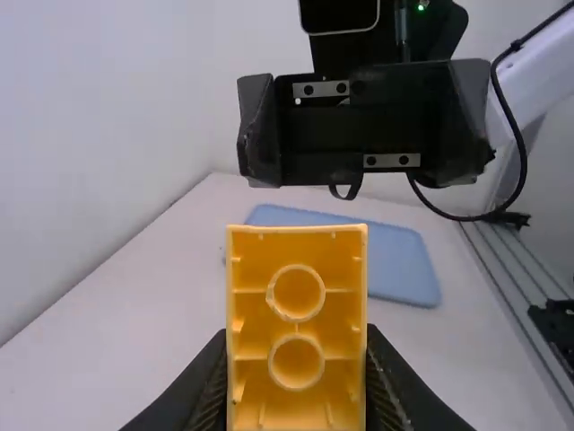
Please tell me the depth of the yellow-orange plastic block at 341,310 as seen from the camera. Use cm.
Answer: 8.2 cm
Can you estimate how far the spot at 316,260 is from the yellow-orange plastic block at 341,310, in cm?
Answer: 1.3 cm
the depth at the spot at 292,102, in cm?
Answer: 21.6 cm
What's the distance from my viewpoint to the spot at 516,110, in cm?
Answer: 28.1 cm
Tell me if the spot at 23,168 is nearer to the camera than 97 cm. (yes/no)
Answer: yes
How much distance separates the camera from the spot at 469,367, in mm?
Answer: 469 mm
